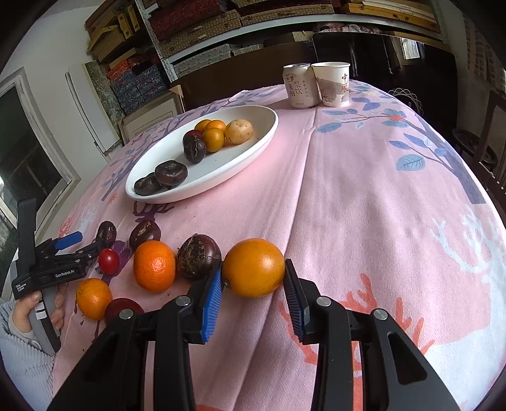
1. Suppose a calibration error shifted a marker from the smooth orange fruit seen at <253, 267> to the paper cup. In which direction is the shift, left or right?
right
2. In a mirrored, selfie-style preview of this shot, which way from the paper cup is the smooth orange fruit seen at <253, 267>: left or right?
right
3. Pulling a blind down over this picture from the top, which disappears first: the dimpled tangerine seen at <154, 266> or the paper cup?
the paper cup
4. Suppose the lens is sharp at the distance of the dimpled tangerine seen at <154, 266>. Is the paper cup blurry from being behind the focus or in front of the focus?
behind the focus
